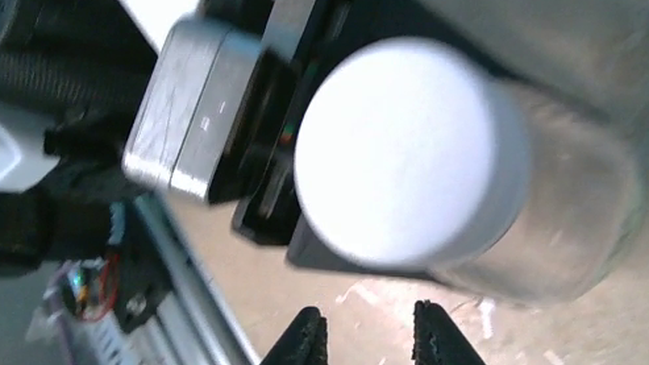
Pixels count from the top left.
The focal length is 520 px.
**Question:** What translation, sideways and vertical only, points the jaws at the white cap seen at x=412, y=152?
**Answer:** right: 0.7 centimetres and up: 3.4 centimetres

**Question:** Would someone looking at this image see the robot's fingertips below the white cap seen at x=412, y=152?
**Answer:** yes

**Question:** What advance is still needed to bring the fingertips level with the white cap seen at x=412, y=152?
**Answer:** 0.7 centimetres

